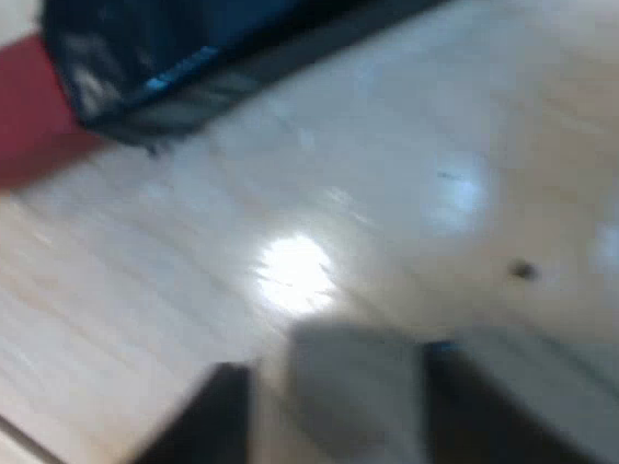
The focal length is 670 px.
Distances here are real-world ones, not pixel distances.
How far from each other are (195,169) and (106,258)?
0.093ft

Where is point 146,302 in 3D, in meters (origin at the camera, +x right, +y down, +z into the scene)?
(-0.035, 0.015, 0.143)

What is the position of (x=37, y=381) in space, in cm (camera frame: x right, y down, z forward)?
(-6.1, 3.4, 15.1)

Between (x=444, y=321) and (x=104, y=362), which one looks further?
(x=104, y=362)

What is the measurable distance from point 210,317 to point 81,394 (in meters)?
0.036

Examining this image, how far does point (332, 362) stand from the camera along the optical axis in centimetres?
13.2

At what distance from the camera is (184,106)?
0.119m

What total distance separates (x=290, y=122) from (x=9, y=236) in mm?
69

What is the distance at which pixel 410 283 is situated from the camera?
0.127 metres

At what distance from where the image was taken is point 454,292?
12.5 centimetres

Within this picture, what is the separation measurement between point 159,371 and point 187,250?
2.7 centimetres

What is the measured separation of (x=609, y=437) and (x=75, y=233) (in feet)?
0.373

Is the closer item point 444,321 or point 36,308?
point 444,321

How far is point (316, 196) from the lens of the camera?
0.130 m

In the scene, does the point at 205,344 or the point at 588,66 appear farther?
the point at 205,344

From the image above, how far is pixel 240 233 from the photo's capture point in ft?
0.444

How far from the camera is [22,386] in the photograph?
15.3 cm

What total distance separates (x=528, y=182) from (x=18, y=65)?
3.52 inches

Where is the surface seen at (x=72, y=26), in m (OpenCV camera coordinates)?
(-0.038, -0.033, 0.110)

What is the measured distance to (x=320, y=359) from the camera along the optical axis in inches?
5.24

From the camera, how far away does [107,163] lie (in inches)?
5.60
